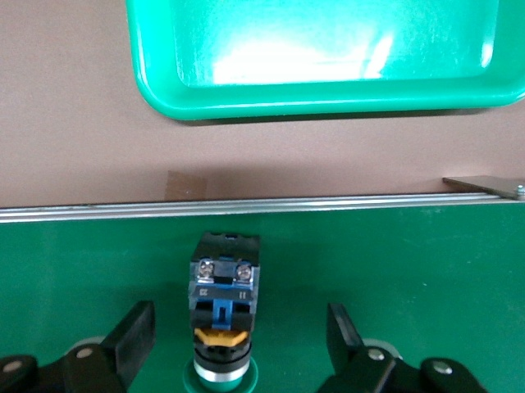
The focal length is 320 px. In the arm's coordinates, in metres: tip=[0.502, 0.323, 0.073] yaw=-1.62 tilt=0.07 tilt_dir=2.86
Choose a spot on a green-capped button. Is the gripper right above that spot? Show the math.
Green-capped button: at (224, 315)
Spot straight below the gripper: (243, 313)
Gap right in the image ≈ -0.006 m
Gap up in the image ≈ 0.017 m
Image right, in the arm's axes = (cos(yaw), sin(yaw)) = (cos(-1.62), sin(-1.62)) = (-0.049, -0.999)
Image up, in the arm's axes = (-sin(yaw), cos(yaw)) = (0.999, -0.049)
Move = gap right × image right + gap up × image up = -0.006 × (-0.049, -0.999) + 0.017 × (0.999, -0.049) = (0.017, 0.005) m
New position = tip + move = (0.502, 0.323) + (0.017, 0.005) = (0.519, 0.328) m
Distance to move = √(0.017² + 0.005²) = 0.018 m
Lined up (within 0.02 m)? 0.018 < 0.02, so yes
